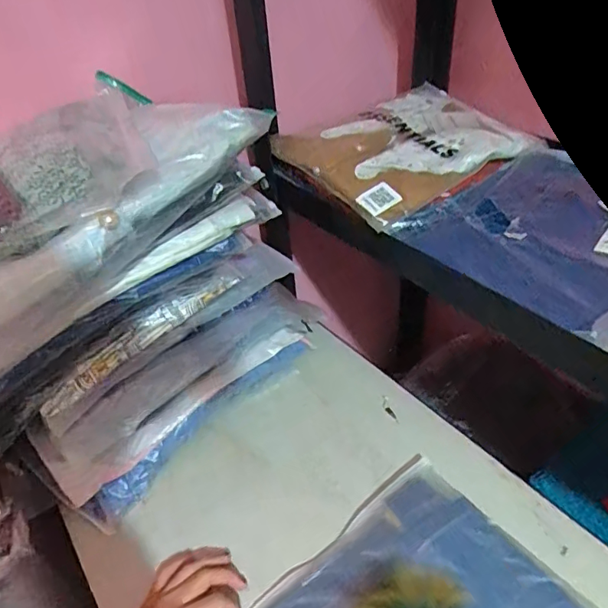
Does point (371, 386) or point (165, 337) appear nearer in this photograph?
point (165, 337)

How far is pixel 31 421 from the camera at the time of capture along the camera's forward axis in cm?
57.3

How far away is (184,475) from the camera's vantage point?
24.52 inches

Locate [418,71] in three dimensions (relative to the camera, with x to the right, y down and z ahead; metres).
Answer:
(0.199, -0.404, 0.879)

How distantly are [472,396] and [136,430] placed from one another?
0.76 meters

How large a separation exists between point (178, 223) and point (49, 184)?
0.13 meters

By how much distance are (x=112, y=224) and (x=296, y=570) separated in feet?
1.32

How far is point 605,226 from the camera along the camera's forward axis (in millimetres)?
628

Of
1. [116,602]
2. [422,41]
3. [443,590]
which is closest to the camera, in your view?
[443,590]

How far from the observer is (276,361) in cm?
71.3

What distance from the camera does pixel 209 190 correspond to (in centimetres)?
56.4

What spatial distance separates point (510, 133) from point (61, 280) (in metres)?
0.65

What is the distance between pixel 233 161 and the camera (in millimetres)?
587

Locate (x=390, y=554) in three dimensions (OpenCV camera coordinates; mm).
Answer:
(89, 257, 517)

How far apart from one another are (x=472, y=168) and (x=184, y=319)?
1.441ft

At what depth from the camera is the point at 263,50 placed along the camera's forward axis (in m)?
0.69

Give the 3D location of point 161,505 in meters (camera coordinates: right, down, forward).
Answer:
(-0.169, 0.239, 0.599)

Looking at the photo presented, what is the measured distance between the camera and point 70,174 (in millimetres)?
501

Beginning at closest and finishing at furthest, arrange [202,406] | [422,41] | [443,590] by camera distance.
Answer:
[443,590]
[202,406]
[422,41]

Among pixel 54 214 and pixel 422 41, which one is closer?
pixel 54 214

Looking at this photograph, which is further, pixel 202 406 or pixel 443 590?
pixel 202 406

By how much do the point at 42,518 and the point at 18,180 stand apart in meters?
0.39

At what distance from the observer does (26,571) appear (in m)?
0.57
